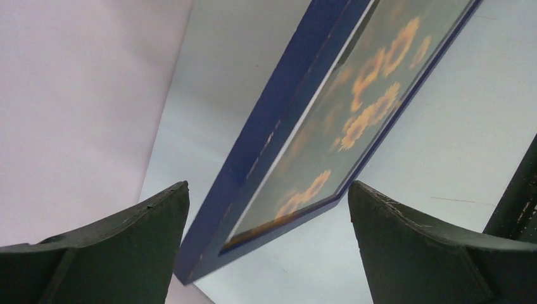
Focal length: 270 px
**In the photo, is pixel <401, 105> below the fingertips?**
No.

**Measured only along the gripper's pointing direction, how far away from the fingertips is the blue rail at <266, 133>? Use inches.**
Around 1.0 inches forward.

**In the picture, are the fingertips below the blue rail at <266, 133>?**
Yes.

